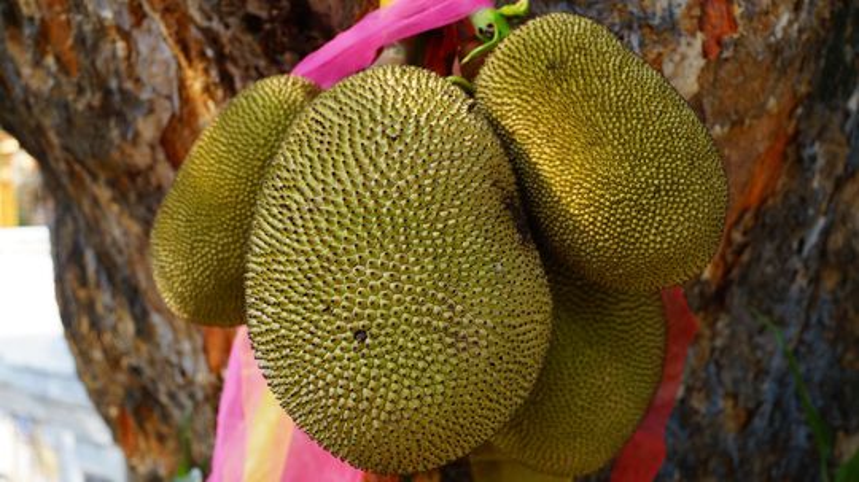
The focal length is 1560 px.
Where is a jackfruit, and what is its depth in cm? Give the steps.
Position in the image: (396, 275)
Edges: (377, 69), (412, 470)
Size in pixels = sqrt((412 - 377)**2 + (470 - 69)**2) = 403 px
Actual size ~ 38.0 cm
Distance from the camera = focal length * actual size / size in pixels = 1560 * 38.0 / 403 = 147.1 cm
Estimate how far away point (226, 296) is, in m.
1.813
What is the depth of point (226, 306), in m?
1.825
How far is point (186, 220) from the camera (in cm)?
181.2
